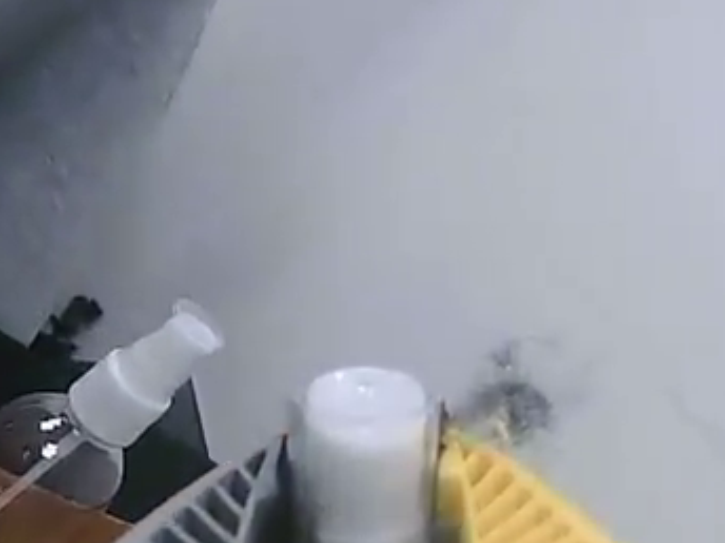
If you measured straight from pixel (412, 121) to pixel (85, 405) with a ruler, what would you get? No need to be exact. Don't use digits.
One hundred two centimetres.
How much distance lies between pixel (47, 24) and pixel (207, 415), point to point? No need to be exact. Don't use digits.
Ninety centimetres.
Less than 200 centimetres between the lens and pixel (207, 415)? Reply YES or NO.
YES.
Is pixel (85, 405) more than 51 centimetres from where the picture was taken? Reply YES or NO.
NO.
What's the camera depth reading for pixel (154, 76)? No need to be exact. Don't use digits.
Fifty-five centimetres.
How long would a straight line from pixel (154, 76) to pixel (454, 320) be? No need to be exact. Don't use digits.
Sixty-two centimetres.
